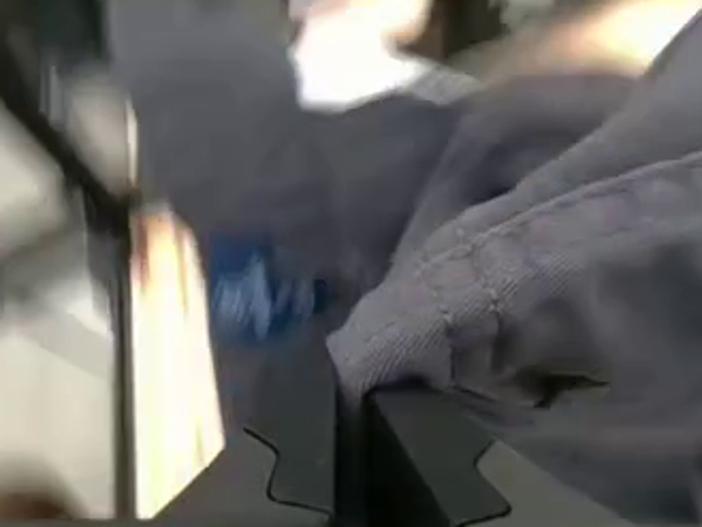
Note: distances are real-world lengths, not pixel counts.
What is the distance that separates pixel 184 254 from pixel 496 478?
1.759 feet

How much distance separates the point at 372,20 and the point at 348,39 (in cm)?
2.9

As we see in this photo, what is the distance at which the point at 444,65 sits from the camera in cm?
60.0

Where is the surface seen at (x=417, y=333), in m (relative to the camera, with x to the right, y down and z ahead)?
(0.009, 0.010, 0.098)

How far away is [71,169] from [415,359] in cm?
53.2

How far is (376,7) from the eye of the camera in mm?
669

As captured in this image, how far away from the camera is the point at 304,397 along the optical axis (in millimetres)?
84

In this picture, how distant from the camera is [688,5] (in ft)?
1.776

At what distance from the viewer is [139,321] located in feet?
1.811

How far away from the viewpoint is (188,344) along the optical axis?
517 millimetres

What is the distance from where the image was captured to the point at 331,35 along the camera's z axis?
674 millimetres

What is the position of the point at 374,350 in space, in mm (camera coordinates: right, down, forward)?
(3, 12, 96)

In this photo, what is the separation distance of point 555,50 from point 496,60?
48 mm

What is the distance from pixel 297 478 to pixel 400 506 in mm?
18

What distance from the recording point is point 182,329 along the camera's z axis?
1.731 feet

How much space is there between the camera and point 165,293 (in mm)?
559

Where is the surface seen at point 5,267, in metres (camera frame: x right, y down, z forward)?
(-0.337, 0.004, 0.642)
